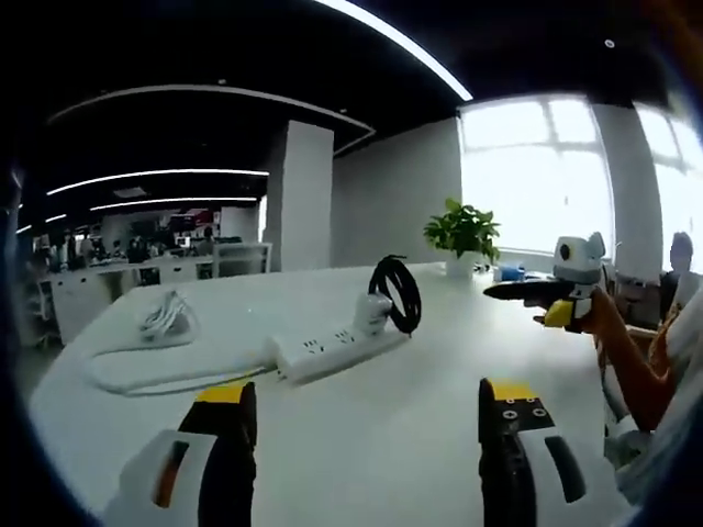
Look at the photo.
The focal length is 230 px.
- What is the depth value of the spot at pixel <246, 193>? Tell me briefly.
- About 482 cm from the camera.
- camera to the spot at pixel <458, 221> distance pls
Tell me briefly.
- About 98 cm.
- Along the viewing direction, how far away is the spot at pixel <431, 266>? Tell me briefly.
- The depth is 142 cm.
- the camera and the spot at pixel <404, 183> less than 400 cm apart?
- yes
